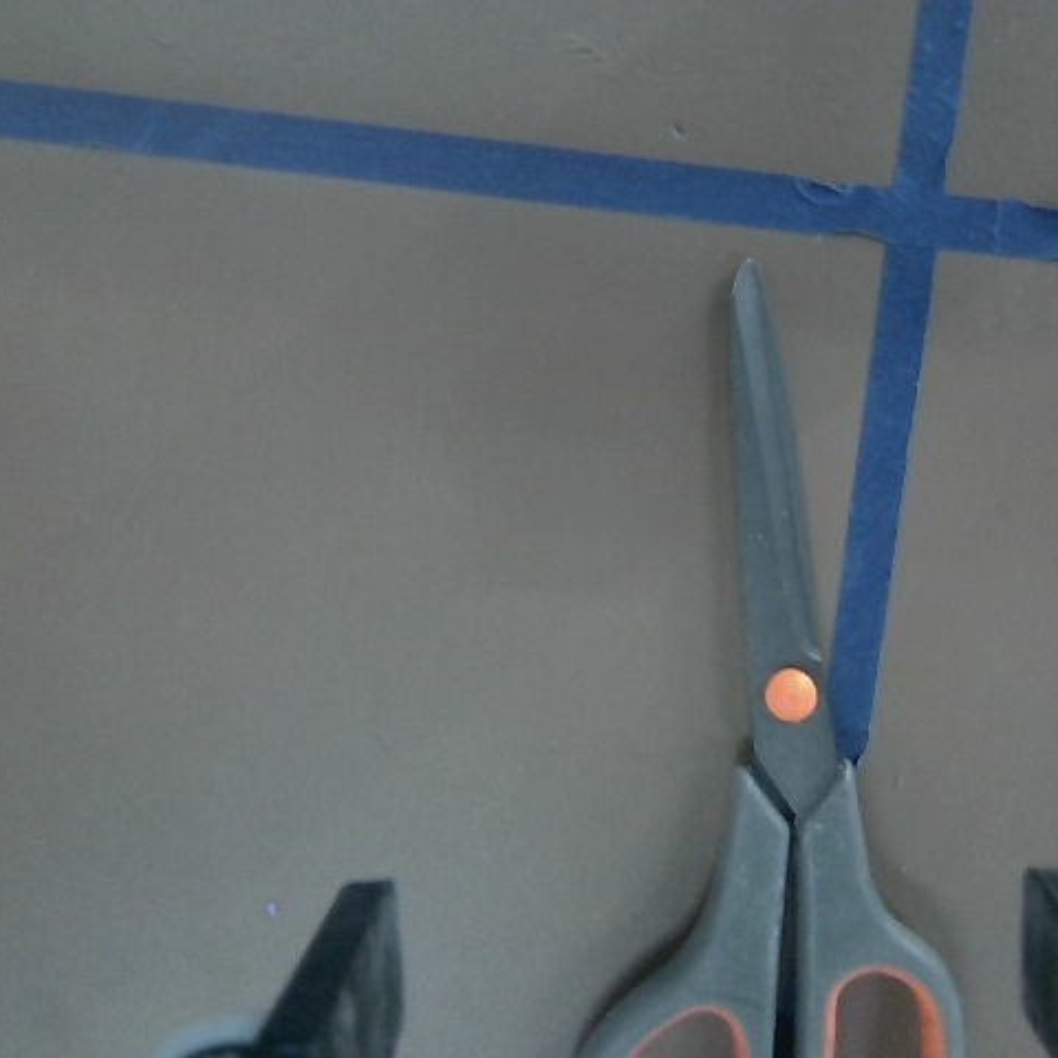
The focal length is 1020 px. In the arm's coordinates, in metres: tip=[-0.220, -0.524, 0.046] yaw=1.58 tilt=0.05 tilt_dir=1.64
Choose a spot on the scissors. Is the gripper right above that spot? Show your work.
Scissors: pixel (792, 926)
Spot straight below the gripper: (678, 799)
Gap right in the picture ~ 0.023 m
Gap up in the picture ~ -0.026 m
Picture right, in the arm's axes = (cos(yaw), sin(yaw)) = (cos(1.58), sin(1.58)) = (-0.009, 1.000)
Picture up, in the arm's axes = (-sin(yaw), cos(yaw)) = (-1.000, -0.009)
Move = gap right * picture right + gap up * picture up = 0.023 * (-0.009, 1.000) + (-0.026) * (-1.000, -0.009) = (0.026, 0.023) m
Goal = tip + move = (-0.220, -0.524) + (0.026, 0.023) = (-0.194, -0.501) m
Distance to move = sqrt(0.026**2 + 0.023**2) = 0.035 m
Lined up (within 0.02 m)? 0.035 >= 0.02, so no
